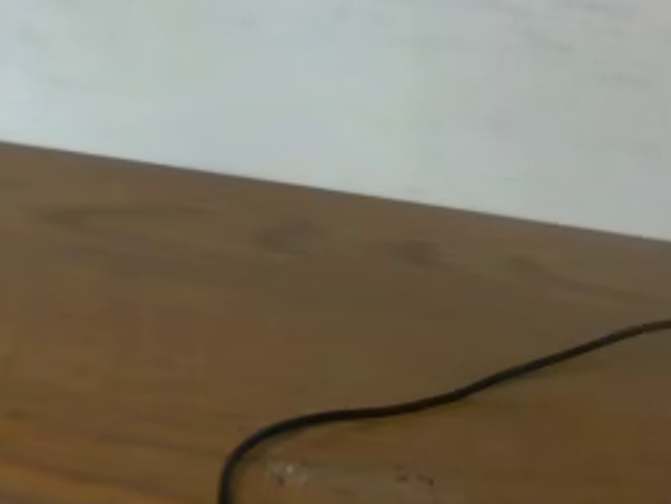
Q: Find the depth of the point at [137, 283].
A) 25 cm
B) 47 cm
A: B
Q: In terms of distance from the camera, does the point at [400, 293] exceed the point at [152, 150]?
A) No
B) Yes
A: A
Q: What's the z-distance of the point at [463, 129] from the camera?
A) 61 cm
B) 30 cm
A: A
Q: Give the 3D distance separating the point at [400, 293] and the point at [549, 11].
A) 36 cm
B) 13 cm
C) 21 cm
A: C
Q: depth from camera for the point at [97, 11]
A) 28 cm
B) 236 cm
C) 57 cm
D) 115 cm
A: C
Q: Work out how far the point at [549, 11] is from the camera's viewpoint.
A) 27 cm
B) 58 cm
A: B
